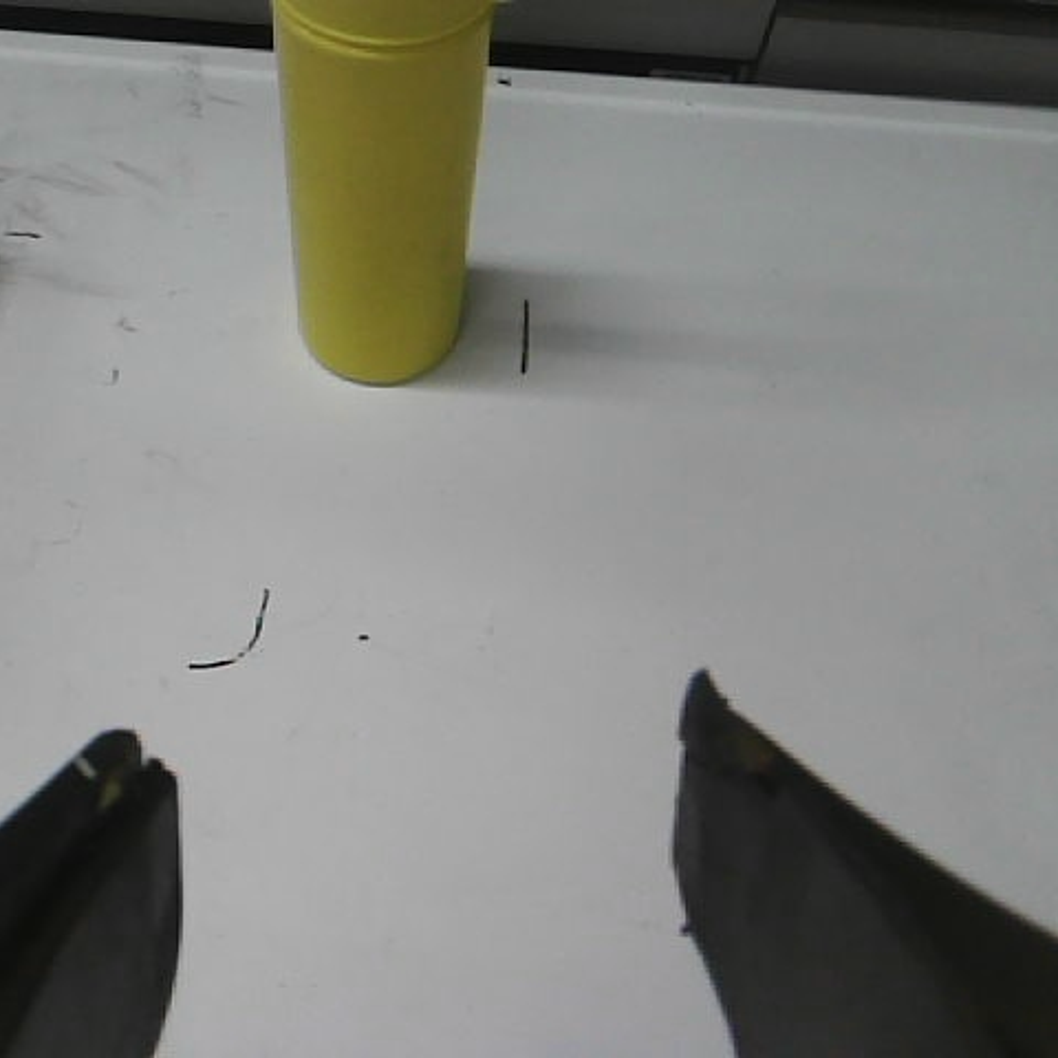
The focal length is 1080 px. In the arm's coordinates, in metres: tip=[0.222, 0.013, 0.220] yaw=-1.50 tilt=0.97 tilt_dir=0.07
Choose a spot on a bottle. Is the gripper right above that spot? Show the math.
Bottle: at (380, 186)
Going straight down, the gripper lands: below the picture
Offset right in the picture ≈ -0.009 m
Offset up in the picture ≈ 0.219 m
Picture right, in the arm's axes = (cos(yaw), sin(yaw)) = (cos(-1.50), sin(-1.50)) = (0.071, -0.997)
Picture up, in the arm's axes = (-sin(yaw), cos(yaw)) = (0.997, 0.071)
Move = offset right * picture right + offset up * picture up = -0.009 * (0.071, -0.997) + 0.219 * (0.997, 0.071) = (0.218, 0.025) m
Target = tip + move = (0.222, 0.013) + (0.218, 0.025) = (0.440, 0.038) m
Distance to move = sqrt(0.218^2 + 0.025^2) = 0.219 m
Lined up (within 0.02 m)? 0.219 >= 0.02, so no
